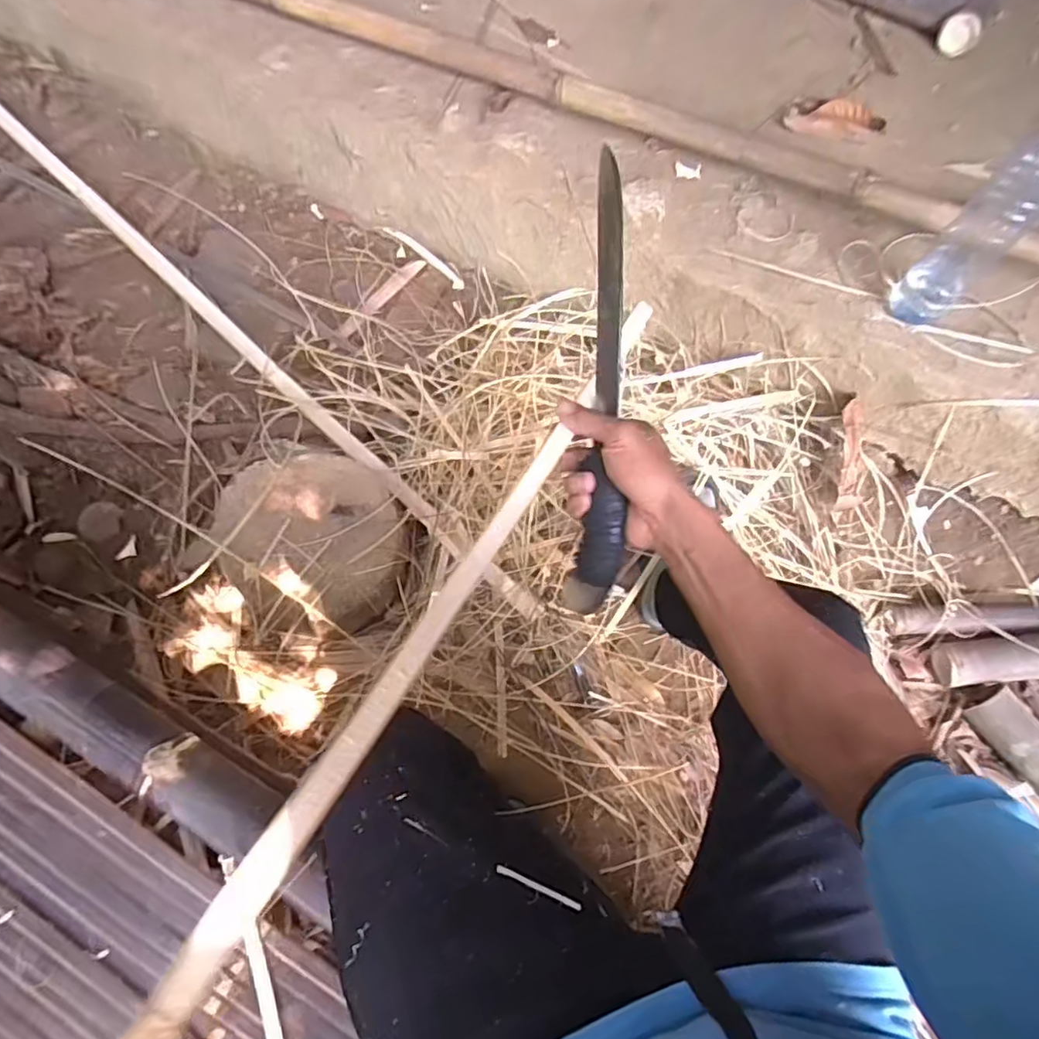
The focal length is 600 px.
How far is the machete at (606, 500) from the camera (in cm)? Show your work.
Opposite edges: (618, 168), (583, 615)
Real size ≈ 35.9 cm
Size in pixels = √((618 − 583)² + (615 − 168)²) = 448 px
Distance = focal length × real size ÷ size in pixels = 600 × 35.9 ÷ 448 = 48.1 cm
